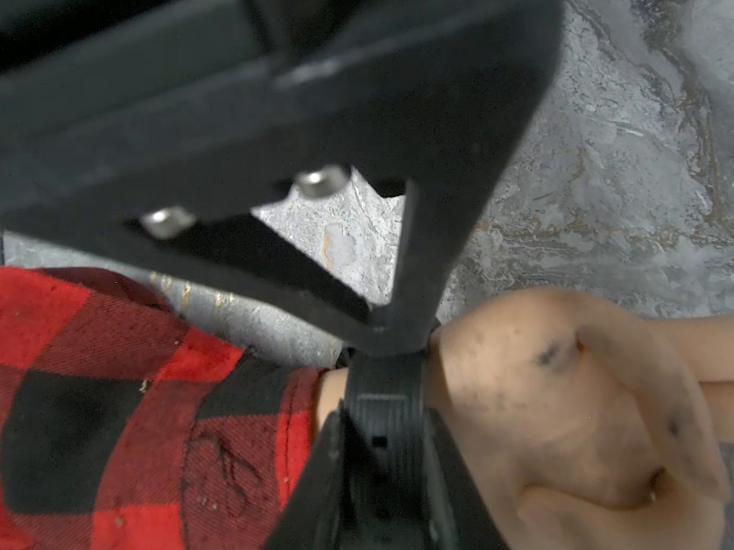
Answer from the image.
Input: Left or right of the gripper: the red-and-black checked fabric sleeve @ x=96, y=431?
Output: left
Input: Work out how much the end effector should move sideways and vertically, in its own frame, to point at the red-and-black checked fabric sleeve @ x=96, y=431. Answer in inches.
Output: left by 4.5 in, down by 1.6 in
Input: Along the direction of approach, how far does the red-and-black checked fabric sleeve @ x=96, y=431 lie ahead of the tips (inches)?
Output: 1.1 in
